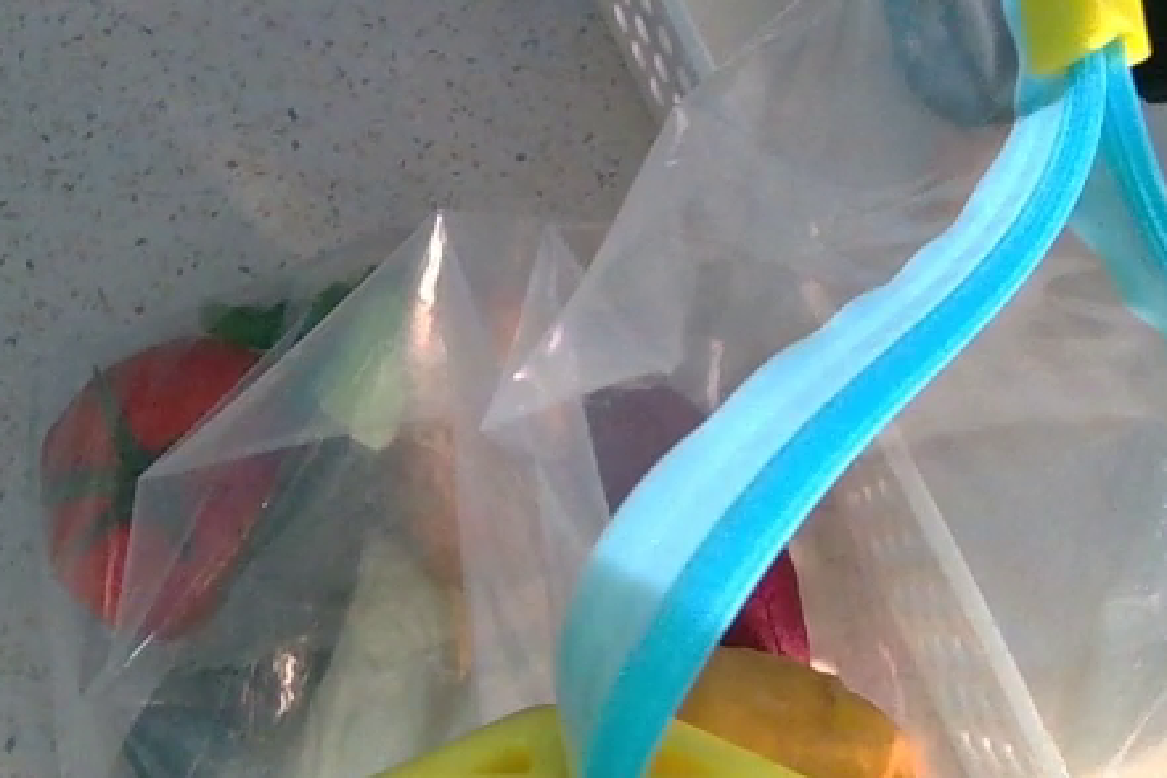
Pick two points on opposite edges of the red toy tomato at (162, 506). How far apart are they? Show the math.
True size ≈ 9.0 cm
Edge pixels: (145, 351), (177, 635)
Size in the image = √((177 − 145)² + (635 − 351)²) = 286 px
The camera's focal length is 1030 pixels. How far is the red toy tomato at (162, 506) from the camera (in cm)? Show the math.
Depth = focal length × true size ÷ size in the image = 1030 × 9.0 ÷ 286 = 32.4 cm
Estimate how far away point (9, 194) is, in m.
0.341
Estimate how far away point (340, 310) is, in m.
0.329
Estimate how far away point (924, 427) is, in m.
0.318
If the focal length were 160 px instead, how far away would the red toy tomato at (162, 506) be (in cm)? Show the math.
Depth = focal length × true size ÷ size in the image = 160 × 9.0 ÷ 286 = 5.0 cm
